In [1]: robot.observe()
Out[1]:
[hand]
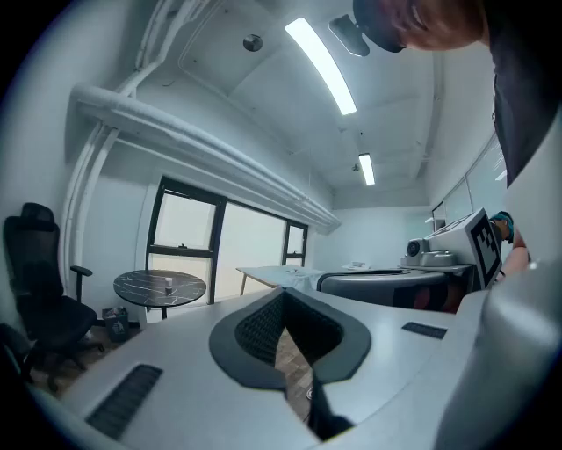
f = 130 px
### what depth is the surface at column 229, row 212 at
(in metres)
2.09

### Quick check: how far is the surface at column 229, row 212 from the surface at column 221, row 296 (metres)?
1.36

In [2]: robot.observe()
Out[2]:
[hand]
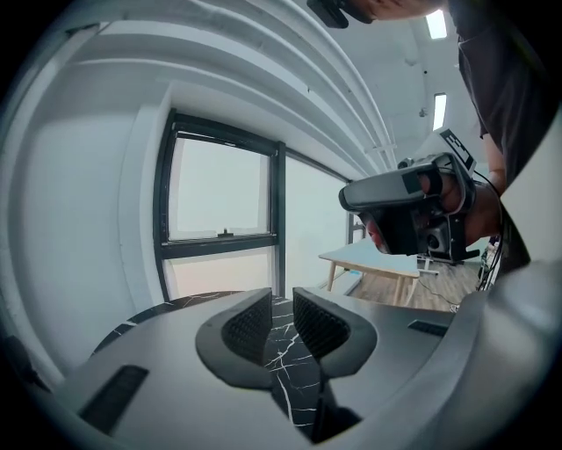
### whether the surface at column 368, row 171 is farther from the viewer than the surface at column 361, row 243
yep

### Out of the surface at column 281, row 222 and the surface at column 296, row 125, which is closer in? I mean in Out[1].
surface at column 296, row 125

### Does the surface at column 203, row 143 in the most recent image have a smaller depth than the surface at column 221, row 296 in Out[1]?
yep

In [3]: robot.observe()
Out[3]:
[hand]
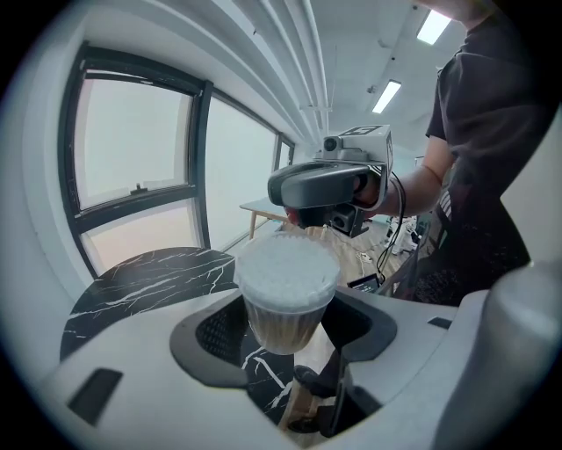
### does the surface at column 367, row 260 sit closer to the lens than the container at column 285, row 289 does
nope

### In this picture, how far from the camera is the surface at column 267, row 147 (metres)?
1.97

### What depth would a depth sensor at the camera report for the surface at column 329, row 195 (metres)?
0.11

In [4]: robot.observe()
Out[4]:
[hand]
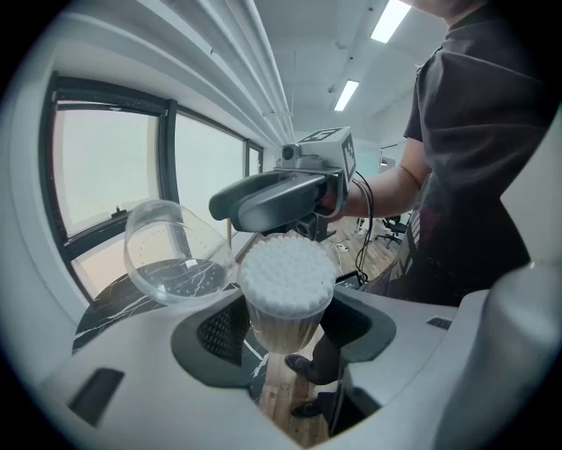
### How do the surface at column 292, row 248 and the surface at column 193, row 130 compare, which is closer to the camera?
surface at column 292, row 248

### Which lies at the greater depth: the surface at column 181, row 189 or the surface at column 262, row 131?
surface at column 262, row 131

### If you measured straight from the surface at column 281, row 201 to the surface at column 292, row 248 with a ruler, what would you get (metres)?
0.05

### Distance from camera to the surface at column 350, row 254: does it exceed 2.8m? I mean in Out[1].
yep

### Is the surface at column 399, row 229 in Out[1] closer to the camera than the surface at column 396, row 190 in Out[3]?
nope

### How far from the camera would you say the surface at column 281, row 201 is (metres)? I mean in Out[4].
0.11

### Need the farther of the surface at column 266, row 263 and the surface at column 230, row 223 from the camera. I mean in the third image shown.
surface at column 230, row 223

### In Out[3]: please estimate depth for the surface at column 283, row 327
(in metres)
0.07

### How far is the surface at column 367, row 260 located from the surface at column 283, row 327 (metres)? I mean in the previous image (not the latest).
2.30

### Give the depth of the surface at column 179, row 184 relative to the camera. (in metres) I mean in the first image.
1.44

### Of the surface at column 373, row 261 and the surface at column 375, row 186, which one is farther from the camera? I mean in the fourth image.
surface at column 373, row 261

